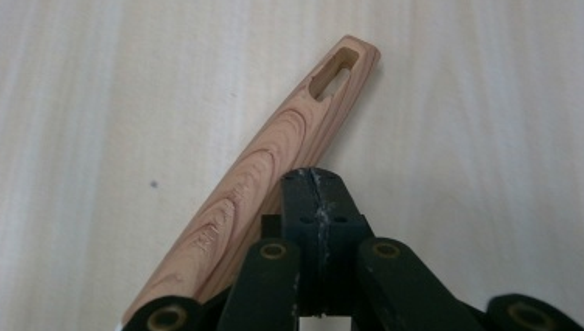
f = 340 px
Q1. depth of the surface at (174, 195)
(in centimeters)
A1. Roughly 12.8 centimeters

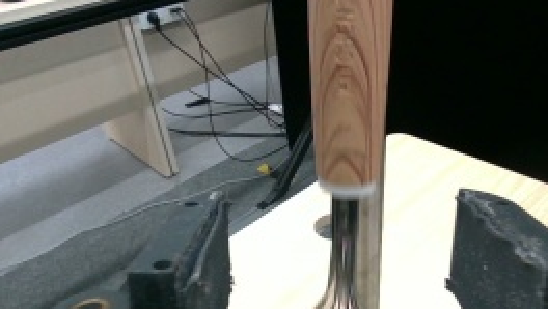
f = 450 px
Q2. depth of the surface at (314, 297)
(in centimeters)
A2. Roughly 46.2 centimeters

